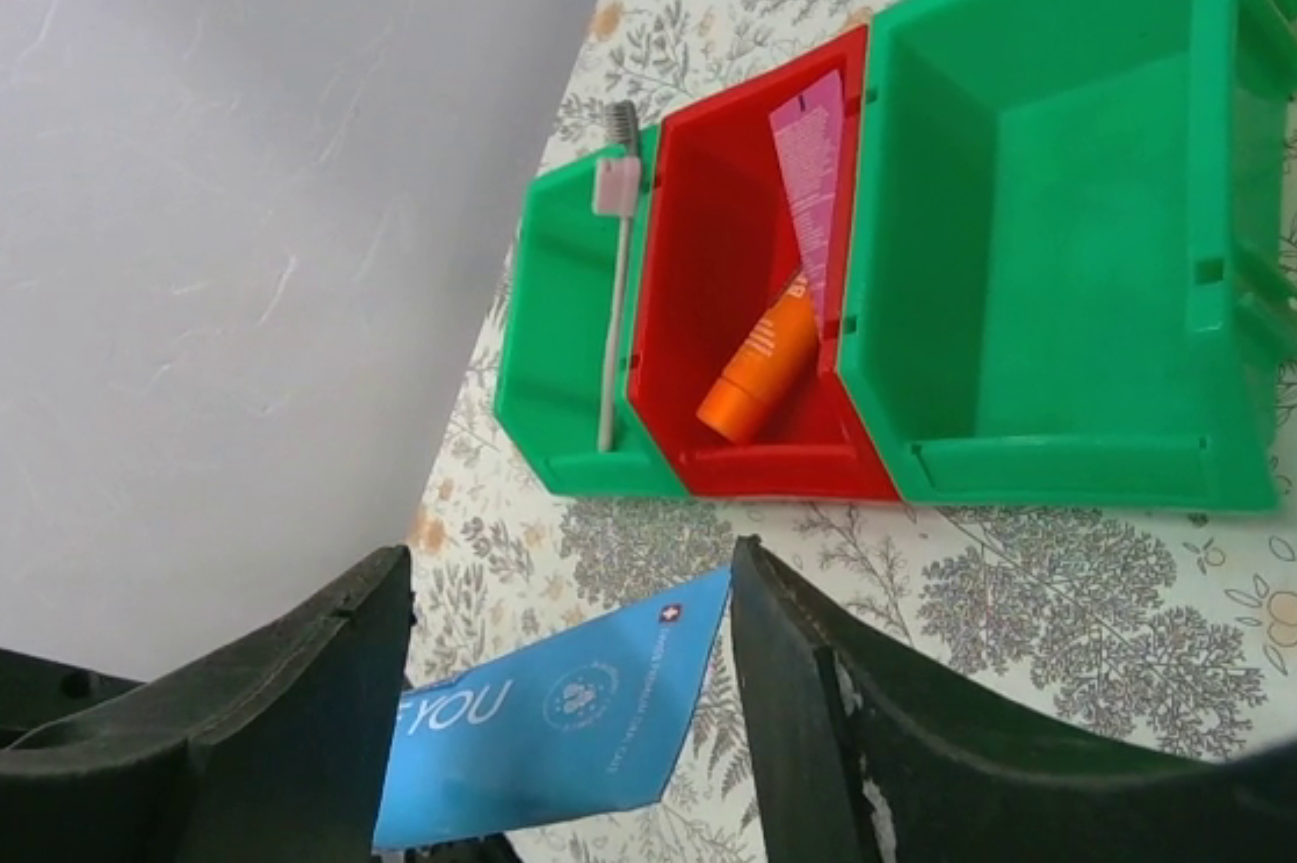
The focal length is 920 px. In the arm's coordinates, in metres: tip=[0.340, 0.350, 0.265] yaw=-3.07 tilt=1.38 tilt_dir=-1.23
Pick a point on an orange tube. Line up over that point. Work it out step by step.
Orange tube: at (780, 346)
Spot straight below the gripper: (1202, 680)
Gap right in the picture ≈ -0.122 m
Gap up in the picture ≈ 0.156 m
Picture right, in the arm's axes = (cos(yaw), sin(yaw)) = (cos(-3.07), sin(-3.07)) = (-0.997, -0.072)
Picture up, in the arm's axes = (-sin(yaw), cos(yaw)) = (0.072, -0.997)
Move = gap right × picture right + gap up × picture up = -0.122 × (-0.997, -0.072) + 0.156 × (0.072, -0.997) = (0.133, -0.147) m
Goal = tip + move = (0.340, 0.350) + (0.133, -0.147) = (0.473, 0.203) m
Distance to move = √(0.133² + (-0.147)²) = 0.198 m
Already lined up (within 0.02 m)? 0.198 ≥ 0.02, so no
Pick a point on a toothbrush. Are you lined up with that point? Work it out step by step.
Toothbrush: at (616, 179)
Spot straight below the gripper: (1202, 680)
Gap right in the picture ≈ -0.166 m
Gap up in the picture ≈ 0.247 m
Picture right, in the arm's axes = (cos(yaw), sin(yaw)) = (cos(-3.07), sin(-3.07)) = (-0.997, -0.072)
Picture up, in the arm's axes = (-sin(yaw), cos(yaw)) = (0.072, -0.997)
Move = gap right × picture right + gap up × picture up = -0.166 × (-0.997, -0.072) + 0.247 × (0.072, -0.997) = (0.183, -0.234) m
Goal = tip + move = (0.340, 0.350) + (0.183, -0.234) = (0.523, 0.116) m
Distance to move = √(0.183² + (-0.234)²) = 0.297 m
Lined up (within 0.02 m)? 0.297 ≥ 0.02, so no
